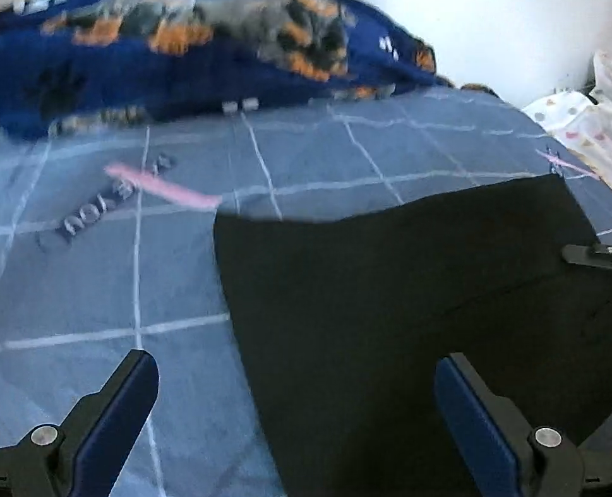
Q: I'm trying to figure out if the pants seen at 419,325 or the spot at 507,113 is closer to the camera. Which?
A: pants seen at 419,325
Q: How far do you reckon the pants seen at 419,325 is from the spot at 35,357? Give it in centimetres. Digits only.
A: 25.4
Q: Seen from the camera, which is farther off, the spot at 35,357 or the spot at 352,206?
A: spot at 352,206
